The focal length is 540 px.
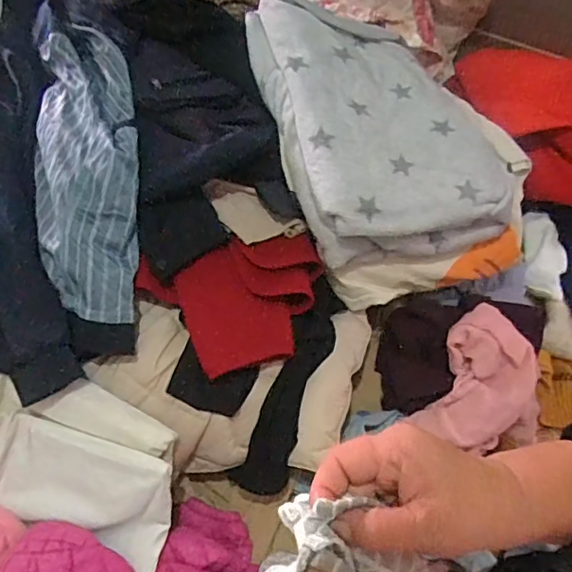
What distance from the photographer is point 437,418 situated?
754mm

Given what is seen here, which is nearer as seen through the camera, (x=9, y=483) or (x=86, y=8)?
(x=9, y=483)

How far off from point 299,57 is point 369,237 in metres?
0.315

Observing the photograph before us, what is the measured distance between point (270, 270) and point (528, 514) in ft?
1.754

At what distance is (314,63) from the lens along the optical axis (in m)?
0.828

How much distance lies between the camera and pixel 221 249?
805 millimetres

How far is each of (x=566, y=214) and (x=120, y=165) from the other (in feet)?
2.765

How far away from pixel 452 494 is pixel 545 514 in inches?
2.17

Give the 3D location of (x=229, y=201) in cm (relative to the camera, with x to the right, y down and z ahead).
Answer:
(-8.8, -13.2, 83.2)

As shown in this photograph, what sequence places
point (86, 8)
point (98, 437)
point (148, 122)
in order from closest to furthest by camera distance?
point (98, 437), point (148, 122), point (86, 8)

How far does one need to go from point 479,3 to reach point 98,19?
0.703 m

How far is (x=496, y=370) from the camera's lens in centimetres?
78.7

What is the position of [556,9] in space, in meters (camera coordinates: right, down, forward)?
(0.505, -0.516, 0.968)

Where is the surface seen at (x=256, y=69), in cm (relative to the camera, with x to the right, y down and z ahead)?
(-4.9, -36.2, 87.8)

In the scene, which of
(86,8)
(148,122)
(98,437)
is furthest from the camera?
(86,8)

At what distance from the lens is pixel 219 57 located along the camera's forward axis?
2.881ft

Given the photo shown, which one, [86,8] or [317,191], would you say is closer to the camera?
[317,191]

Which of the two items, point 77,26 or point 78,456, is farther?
point 77,26

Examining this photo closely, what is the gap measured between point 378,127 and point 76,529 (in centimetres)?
69.7

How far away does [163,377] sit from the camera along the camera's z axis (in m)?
0.760

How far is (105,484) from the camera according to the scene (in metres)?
0.726

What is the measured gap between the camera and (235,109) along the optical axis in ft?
2.761

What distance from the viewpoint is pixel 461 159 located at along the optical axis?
0.791 meters
